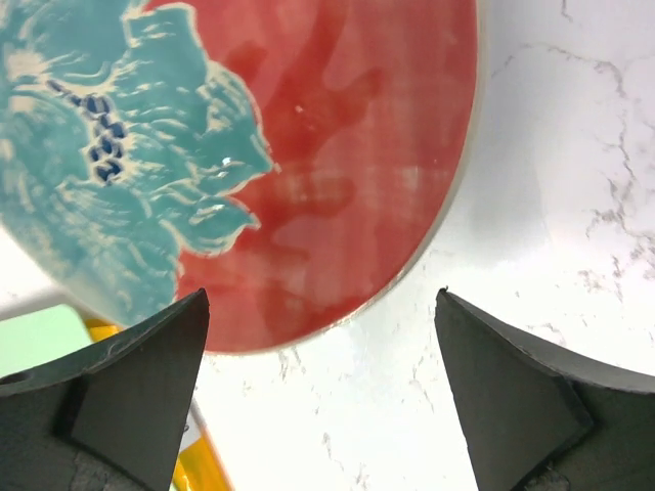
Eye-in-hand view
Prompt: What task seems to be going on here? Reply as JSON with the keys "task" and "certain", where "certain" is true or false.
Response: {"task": "possibly moving the gripper toward a plate to pick it up", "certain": false}

Prompt: Estimate the camera's range to the point at (244, 270). Report lengths in m. Return JSON.
Response: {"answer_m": 0.166}

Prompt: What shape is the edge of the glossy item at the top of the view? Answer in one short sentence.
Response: Its edge is smoothly curved and rounded.

Prompt: If I'm looking through this camera, how far away is the teal-and-red plate at (338, 153) (m)? Return JSON.
Response: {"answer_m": 0.140}

Prompt: Compared to the point at (137, 70), how much farther from the lens is the point at (275, 440) (m)? Return JSON.
Response: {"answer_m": 0.095}

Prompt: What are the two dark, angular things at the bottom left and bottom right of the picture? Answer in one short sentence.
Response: They are the fingers of the gripper.

